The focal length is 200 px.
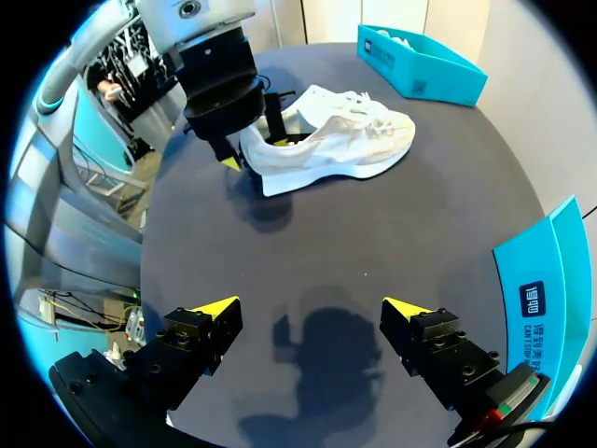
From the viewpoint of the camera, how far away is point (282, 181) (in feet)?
0.908

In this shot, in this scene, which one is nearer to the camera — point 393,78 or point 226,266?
point 226,266

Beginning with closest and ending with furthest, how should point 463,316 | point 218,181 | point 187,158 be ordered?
point 463,316 → point 218,181 → point 187,158

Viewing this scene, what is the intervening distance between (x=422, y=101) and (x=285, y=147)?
0.429m

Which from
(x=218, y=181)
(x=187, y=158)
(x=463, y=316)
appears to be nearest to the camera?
(x=463, y=316)

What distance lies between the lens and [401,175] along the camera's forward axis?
0.965ft

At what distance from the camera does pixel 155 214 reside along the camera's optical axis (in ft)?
1.028

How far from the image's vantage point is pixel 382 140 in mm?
254

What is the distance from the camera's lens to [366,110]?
24.6 centimetres

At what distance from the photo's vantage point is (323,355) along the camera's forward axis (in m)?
0.212

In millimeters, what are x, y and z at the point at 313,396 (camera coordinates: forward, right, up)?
(190, 3, -220)

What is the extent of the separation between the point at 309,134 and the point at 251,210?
0.145m

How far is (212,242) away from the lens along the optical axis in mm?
279

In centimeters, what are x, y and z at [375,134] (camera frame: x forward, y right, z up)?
(24.5, 9.0, 13.4)

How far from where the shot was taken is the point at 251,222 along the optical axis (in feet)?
0.936

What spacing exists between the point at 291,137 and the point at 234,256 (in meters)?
0.190

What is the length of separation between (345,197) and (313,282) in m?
0.132

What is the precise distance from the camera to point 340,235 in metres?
0.267

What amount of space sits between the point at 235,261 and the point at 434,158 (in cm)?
39.1

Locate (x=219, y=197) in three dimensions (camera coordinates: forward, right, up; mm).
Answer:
(308, -158, 55)

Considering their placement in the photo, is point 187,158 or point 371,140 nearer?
point 371,140

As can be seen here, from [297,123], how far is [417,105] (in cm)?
34.5
